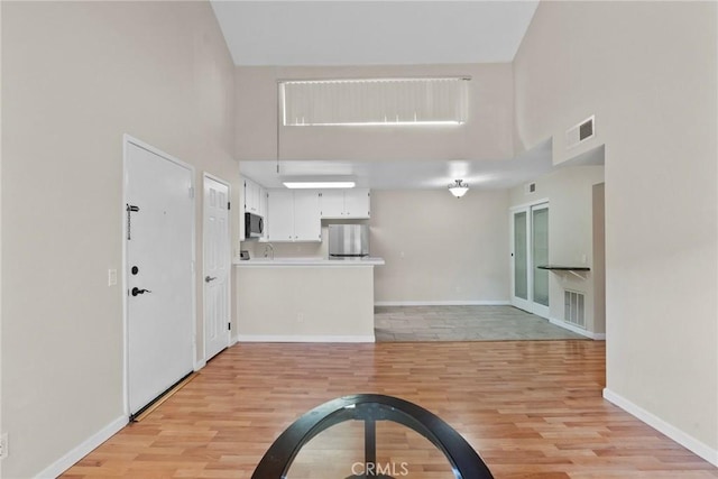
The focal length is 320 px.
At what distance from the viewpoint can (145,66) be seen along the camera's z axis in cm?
262

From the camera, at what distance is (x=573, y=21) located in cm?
315

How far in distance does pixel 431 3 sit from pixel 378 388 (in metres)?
4.27

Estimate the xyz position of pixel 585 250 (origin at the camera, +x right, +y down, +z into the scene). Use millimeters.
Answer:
(3229, 160, 4621)

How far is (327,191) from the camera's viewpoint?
6.37m

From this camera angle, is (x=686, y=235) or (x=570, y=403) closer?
(x=686, y=235)

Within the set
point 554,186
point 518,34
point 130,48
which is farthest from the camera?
point 554,186

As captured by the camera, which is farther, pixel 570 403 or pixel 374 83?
pixel 374 83

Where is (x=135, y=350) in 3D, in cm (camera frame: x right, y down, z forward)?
(-171, 85, 247)

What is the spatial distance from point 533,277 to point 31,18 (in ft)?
22.9

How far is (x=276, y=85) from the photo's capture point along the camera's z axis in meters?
4.46

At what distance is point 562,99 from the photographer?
131 inches

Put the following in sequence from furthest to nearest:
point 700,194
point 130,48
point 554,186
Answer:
point 554,186 > point 130,48 > point 700,194

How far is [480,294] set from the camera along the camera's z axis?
699 cm

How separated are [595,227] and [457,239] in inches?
111

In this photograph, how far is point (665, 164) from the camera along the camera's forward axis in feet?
7.32

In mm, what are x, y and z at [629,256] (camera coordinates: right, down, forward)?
(2125, 132, 2537)

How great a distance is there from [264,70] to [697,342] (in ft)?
16.9

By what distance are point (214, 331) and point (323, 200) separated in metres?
3.32

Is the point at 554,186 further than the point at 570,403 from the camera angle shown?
Yes

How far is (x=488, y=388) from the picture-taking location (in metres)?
2.95

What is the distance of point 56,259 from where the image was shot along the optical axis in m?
1.85

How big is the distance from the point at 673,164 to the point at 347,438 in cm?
285
